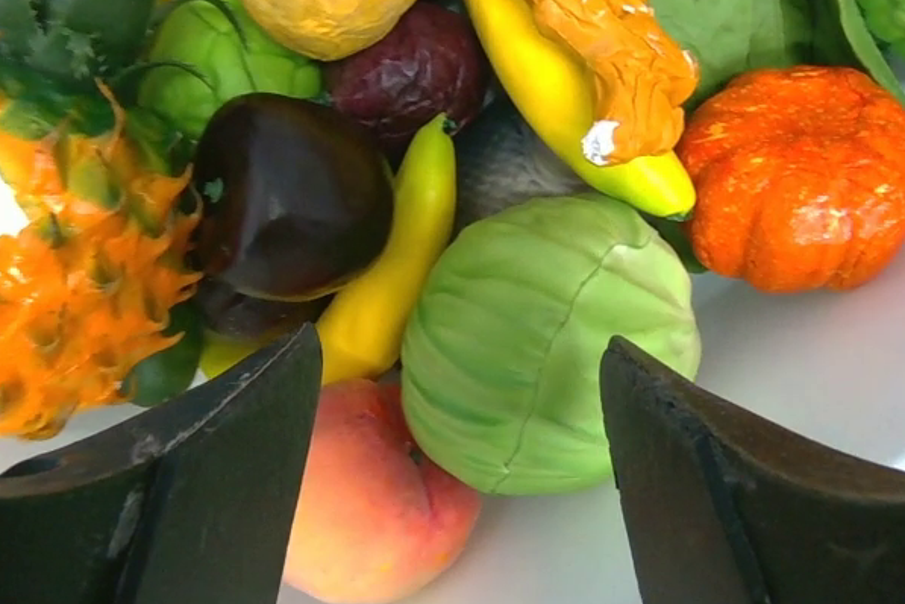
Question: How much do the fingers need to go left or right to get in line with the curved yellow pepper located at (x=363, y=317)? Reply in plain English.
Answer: The lateral offset of the curved yellow pepper located at (x=363, y=317) from the gripper fingertips is 0.034 m to the left.

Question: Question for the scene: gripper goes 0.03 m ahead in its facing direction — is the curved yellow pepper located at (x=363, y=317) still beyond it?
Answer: Yes

